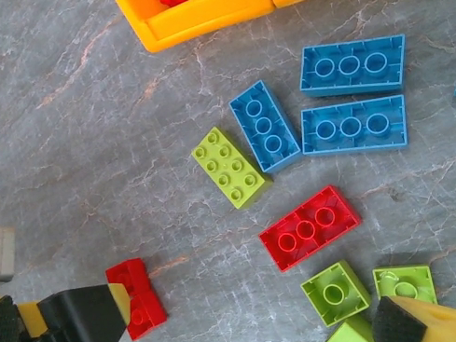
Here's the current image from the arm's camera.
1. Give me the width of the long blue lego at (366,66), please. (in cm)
3.4
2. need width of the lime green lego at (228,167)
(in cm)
3.1
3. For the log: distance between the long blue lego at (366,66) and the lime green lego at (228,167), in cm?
12.0
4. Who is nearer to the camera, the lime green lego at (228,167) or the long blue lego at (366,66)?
long blue lego
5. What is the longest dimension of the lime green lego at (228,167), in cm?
6.6
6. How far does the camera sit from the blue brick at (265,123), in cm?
27.9
